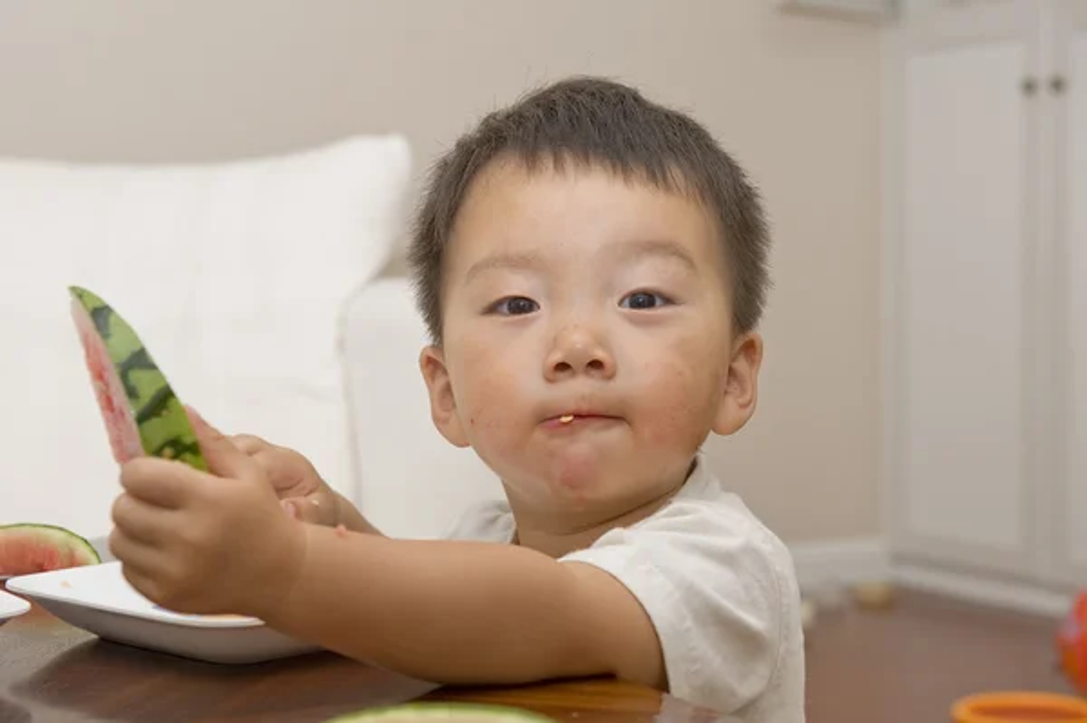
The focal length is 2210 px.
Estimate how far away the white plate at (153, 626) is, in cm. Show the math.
Edge pixels: (8, 581), (314, 649)
Actual size ≈ 9.6 cm
Size in the image = sqrt((314 - 8)^2 + (649 - 581)^2) = 313 px
Distance from the camera = focal length * actual size / size in the image = 2210 * 9.6 / 313 = 67.8 cm
